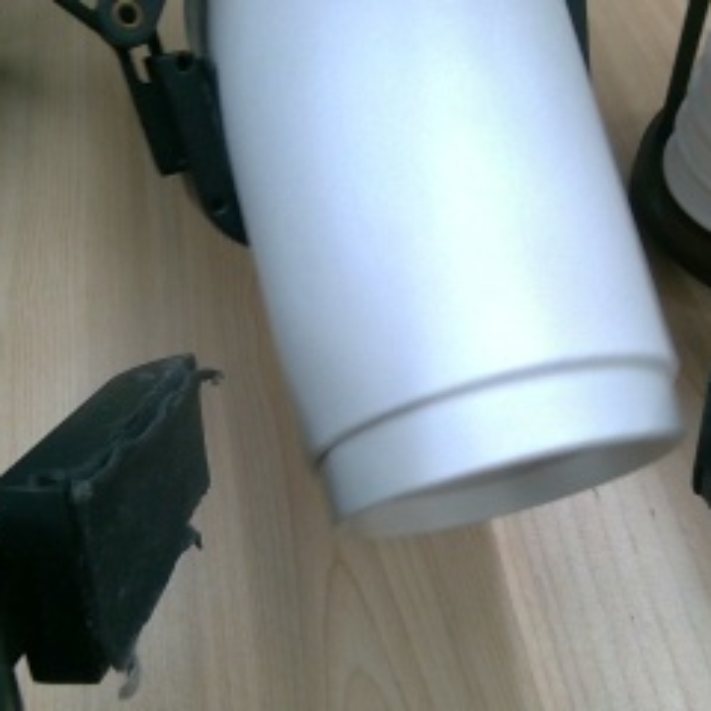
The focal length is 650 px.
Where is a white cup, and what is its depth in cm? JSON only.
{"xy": [457, 288], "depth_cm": 9.1}
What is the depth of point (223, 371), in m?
0.22
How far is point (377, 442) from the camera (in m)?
0.09
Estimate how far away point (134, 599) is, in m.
0.07
